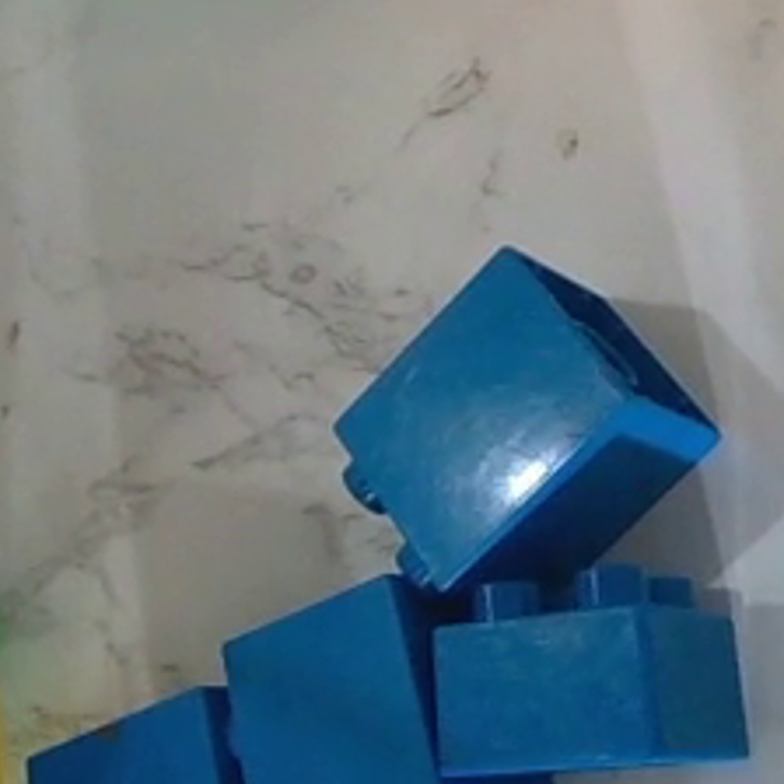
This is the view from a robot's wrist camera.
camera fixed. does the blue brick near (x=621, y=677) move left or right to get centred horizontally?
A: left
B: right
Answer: A
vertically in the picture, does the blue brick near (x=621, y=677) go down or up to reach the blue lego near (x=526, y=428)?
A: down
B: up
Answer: B
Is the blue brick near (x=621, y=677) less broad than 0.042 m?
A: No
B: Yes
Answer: B
